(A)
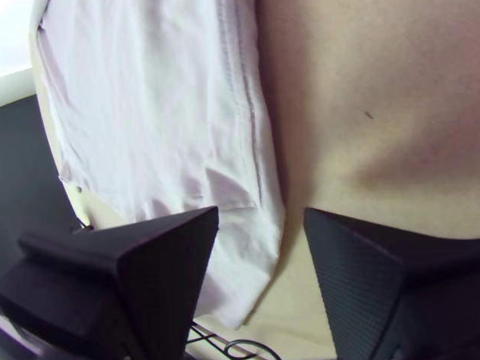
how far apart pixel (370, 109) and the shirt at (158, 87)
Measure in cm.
Approx. 13.9 cm.
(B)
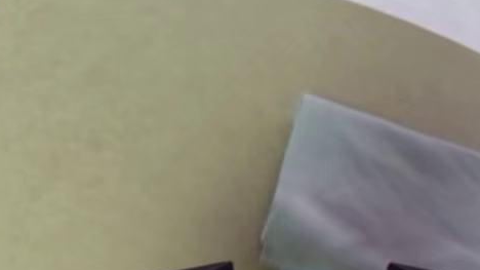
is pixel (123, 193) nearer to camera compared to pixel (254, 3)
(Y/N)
Y.
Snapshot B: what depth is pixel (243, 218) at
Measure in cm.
Approx. 17.0 cm.
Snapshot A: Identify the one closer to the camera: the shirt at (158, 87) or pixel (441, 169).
Pixel (441, 169).
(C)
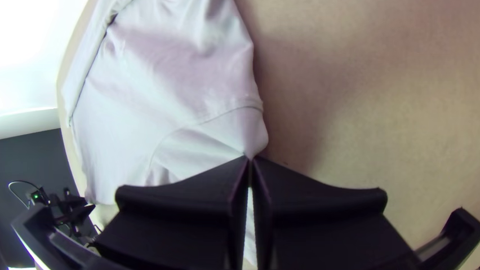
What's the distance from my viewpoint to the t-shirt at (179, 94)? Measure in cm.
Approx. 16.7 cm.
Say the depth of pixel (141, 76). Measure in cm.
Approx. 19.0 cm.
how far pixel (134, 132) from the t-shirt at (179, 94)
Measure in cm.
Approx. 10.9 cm.
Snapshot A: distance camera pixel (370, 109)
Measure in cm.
Approx. 9.1 cm.
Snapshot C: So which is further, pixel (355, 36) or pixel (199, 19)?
Pixel (199, 19).
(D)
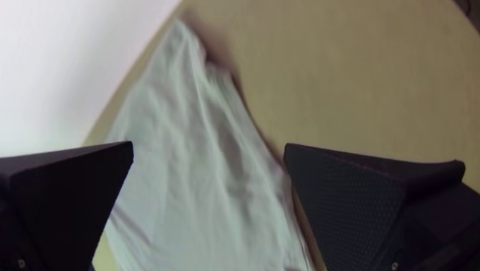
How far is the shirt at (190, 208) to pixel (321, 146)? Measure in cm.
Approx. 26.0 cm.
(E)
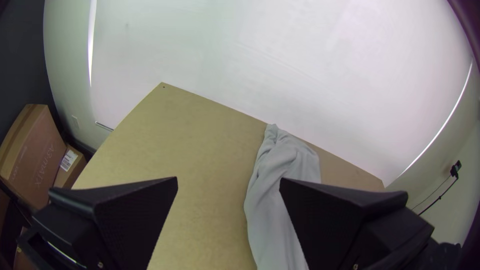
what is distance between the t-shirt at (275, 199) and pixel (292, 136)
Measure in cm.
Approx. 28.2 cm.
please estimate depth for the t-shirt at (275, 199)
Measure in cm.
Approx. 37.3 cm.
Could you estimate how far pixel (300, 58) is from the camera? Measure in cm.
Approx. 44.9 cm.
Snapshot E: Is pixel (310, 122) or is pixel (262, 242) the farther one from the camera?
Pixel (310, 122).
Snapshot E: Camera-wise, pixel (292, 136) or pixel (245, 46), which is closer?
Pixel (245, 46).
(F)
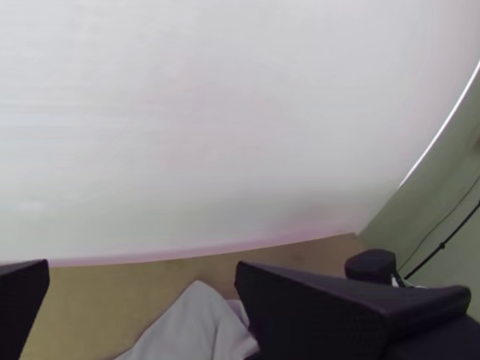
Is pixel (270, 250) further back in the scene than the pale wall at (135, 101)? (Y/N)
Y.
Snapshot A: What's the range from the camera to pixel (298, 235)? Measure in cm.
Approx. 14.6 cm.
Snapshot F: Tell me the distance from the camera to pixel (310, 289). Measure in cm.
Approx. 7.1 cm.
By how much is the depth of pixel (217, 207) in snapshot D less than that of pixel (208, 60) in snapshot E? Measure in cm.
11.1 cm.
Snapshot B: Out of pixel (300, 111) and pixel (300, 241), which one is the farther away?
Pixel (300, 111).
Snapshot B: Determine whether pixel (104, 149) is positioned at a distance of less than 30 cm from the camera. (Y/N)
Y.
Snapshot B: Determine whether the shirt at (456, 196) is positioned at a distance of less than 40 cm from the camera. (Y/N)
Y.
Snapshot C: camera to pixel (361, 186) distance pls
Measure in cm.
Approx. 12.1 cm.
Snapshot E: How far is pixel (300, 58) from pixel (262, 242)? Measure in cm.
Approx. 49.9 cm.
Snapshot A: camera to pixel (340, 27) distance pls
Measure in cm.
Approx. 8.2 cm.
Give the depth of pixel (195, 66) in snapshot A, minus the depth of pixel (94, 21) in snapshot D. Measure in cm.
-23.5 cm.
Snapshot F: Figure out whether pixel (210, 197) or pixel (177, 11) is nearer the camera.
Pixel (177, 11).
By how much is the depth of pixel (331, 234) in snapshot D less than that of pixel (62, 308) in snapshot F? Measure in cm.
30.6 cm.
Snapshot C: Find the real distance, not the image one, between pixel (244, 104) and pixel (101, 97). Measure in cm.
Approx. 25.7 cm.
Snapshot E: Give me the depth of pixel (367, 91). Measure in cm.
Approx. 45.8 cm.
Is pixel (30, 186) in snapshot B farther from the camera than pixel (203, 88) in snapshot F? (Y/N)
N.
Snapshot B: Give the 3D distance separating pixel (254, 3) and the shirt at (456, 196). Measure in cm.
Approx. 20.2 cm.
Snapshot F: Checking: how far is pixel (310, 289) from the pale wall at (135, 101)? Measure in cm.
Approx. 30.7 cm.
